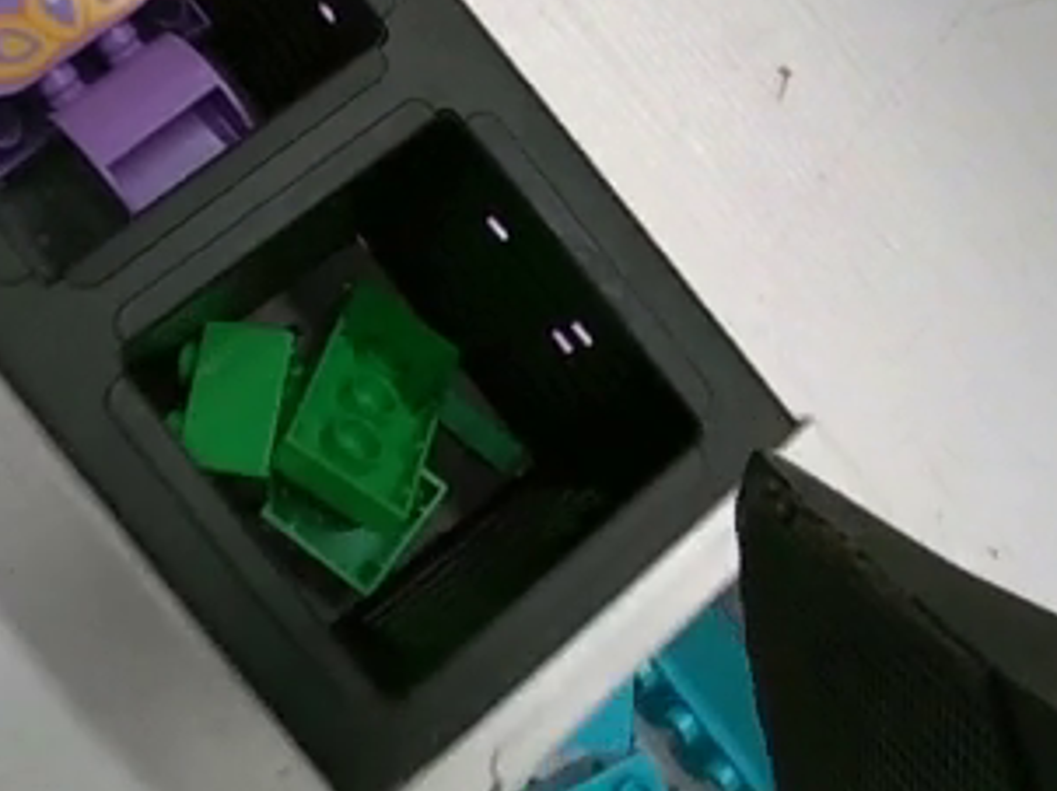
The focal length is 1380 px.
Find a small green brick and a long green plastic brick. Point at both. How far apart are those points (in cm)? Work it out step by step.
Small green brick: at (243, 362), depth ~ 29.0 cm
Long green plastic brick: at (365, 414), depth ~ 31.7 cm
Offset in the image plane ~ 2.8 cm
Depth offset = 31.7 - 29.0 = 2.7 cm
Total distance = sqrt(offset in the image plane**2 + depth offset**2) = sqrt(2.8**2 + 2.7**2) = 3.9 cm
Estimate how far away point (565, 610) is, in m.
0.239
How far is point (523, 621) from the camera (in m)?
0.237
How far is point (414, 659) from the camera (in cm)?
25.2
